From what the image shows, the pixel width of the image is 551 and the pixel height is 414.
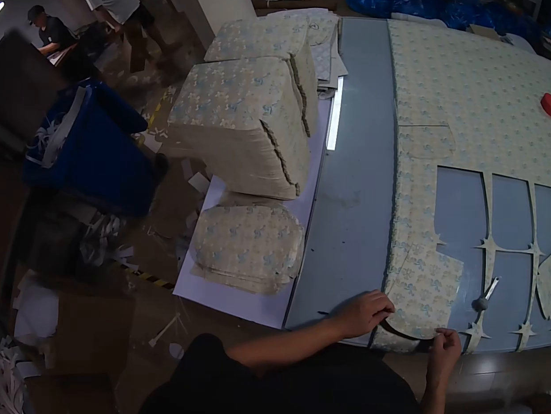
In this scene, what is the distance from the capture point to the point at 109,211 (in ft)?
6.318

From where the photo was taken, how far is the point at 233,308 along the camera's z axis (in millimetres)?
646

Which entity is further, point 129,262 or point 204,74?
point 129,262

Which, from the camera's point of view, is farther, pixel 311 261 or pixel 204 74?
pixel 311 261

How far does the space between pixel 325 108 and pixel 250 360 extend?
72.3 cm

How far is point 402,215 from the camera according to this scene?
632 mm

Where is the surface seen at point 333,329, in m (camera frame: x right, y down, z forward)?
(0.126, 0.261, 0.531)

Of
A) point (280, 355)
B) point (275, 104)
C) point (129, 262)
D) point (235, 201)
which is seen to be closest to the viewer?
point (275, 104)

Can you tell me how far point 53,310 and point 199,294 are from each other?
1027 millimetres

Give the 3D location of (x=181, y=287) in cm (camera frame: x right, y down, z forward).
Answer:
(-25.0, 22.3, 69.3)

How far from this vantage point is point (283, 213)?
66.6cm

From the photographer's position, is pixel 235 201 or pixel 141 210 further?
pixel 141 210

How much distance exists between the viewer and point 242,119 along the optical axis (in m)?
0.433

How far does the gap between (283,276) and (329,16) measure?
3.161 ft

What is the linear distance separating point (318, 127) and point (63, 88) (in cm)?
180.2

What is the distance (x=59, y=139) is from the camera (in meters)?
1.236

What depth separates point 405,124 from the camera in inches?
28.05

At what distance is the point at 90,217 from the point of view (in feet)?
6.199

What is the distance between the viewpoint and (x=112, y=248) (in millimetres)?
1884

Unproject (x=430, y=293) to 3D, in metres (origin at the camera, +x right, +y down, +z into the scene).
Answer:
(0.367, 0.209, 0.545)

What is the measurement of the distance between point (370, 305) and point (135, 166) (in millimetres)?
1831

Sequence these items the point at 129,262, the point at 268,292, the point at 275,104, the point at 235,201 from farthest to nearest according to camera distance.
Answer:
1. the point at 129,262
2. the point at 235,201
3. the point at 268,292
4. the point at 275,104

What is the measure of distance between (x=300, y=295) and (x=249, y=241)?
0.178m
